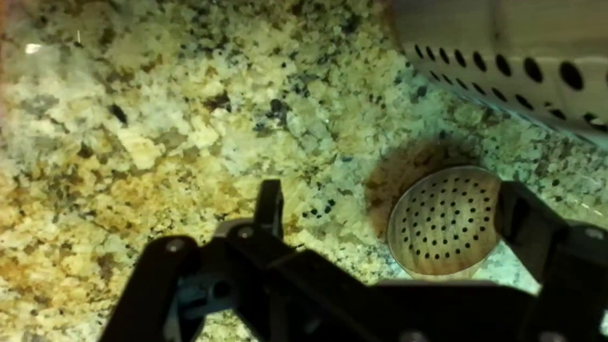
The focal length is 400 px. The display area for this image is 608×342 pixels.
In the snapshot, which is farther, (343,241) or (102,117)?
(343,241)

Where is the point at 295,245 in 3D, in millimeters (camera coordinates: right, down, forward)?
(-5, 48, 259)

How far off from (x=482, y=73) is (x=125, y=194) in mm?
201

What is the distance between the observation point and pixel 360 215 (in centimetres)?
25.7

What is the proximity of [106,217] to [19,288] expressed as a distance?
74 millimetres

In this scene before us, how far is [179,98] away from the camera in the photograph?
0.726ft

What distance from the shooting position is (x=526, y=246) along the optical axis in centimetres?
13.6

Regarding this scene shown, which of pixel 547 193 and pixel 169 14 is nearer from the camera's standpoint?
pixel 169 14

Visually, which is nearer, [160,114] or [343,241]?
[160,114]

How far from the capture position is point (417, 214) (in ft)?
0.81

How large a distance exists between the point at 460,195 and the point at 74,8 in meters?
0.24

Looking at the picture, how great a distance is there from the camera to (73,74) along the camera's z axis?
212 millimetres

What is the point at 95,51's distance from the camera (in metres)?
0.21

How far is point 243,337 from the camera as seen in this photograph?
281 millimetres

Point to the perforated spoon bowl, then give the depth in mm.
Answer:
[444,221], 256 mm

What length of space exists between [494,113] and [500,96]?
11.0 cm

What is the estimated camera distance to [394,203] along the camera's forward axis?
0.26 meters

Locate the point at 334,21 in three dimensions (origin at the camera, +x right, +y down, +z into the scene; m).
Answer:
(0.017, -0.082, 0.214)
